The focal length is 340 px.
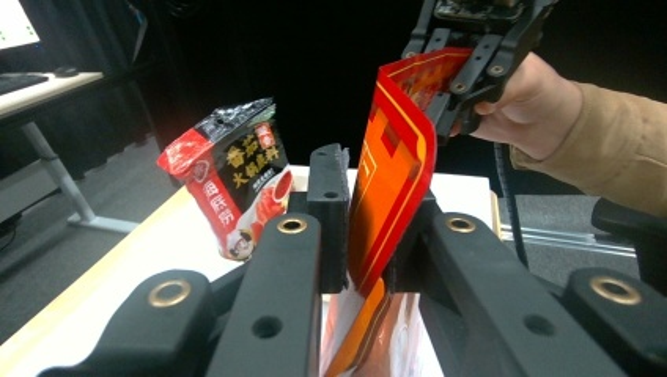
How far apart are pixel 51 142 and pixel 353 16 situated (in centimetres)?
194.3

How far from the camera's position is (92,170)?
222.9cm

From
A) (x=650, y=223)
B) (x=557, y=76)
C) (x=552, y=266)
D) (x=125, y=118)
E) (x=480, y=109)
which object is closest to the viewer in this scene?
(x=480, y=109)

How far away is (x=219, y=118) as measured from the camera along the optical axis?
0.373 metres

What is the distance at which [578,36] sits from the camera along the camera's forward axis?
89.0 cm

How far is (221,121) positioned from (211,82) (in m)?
1.146

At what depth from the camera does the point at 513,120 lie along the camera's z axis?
26.9 centimetres

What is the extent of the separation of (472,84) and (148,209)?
76.26 inches

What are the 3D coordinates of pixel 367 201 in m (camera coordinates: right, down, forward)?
(0.009, 0.004, 0.095)

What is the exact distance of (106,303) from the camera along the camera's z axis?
0.444 meters

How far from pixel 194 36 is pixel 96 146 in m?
1.395

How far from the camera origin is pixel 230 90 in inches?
54.28

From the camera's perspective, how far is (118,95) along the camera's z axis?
2.306 metres

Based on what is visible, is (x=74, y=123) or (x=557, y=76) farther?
(x=74, y=123)

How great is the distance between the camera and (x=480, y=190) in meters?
0.554

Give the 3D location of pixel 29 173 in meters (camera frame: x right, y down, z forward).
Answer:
(-1.352, -0.068, 1.504)

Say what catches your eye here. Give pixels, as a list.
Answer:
- orange film (394, 189)

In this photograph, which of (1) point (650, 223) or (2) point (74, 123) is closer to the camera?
(1) point (650, 223)
